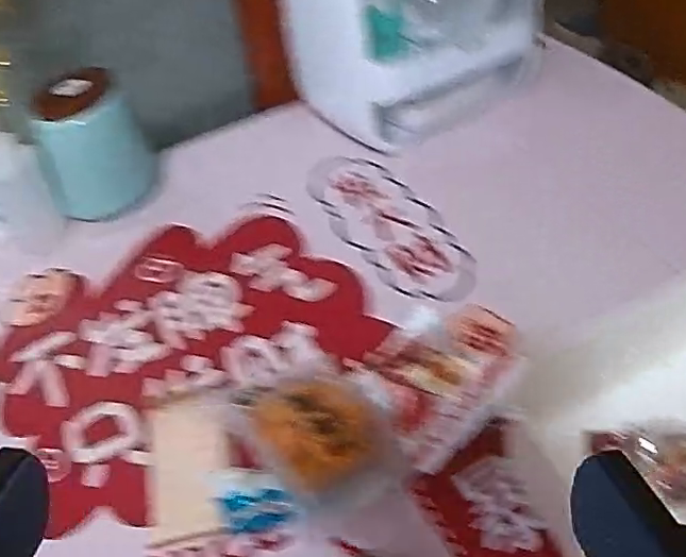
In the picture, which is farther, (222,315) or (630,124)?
(630,124)

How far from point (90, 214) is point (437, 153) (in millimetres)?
376

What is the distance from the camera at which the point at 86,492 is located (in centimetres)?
43.8

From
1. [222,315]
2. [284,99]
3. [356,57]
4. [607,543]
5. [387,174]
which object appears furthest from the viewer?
[284,99]

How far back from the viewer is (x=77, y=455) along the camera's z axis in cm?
46.1

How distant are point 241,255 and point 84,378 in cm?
18.5

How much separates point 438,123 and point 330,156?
0.411ft

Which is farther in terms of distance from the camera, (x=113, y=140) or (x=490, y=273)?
(x=113, y=140)

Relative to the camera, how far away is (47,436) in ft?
1.560

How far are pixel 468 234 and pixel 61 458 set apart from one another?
40.1 centimetres

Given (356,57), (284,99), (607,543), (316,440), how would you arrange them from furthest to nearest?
(284,99) > (356,57) > (316,440) > (607,543)

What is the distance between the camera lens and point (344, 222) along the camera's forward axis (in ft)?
2.043

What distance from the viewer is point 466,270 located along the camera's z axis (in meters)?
0.562

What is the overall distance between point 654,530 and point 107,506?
1.391 ft

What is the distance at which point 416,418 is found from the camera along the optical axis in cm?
41.1

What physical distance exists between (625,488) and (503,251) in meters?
0.489

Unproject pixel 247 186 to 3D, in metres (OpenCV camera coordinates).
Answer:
(-0.100, -0.097, 0.680)

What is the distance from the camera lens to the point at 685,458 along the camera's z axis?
0.378m

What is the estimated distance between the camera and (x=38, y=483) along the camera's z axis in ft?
0.339

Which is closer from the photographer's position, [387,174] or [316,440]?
[316,440]

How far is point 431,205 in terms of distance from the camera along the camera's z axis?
0.630m

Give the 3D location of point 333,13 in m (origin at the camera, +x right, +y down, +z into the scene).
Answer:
(-0.007, -0.251, 0.585)

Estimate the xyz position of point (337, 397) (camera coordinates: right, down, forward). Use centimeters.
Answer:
(-0.3, 8.0, 43.7)
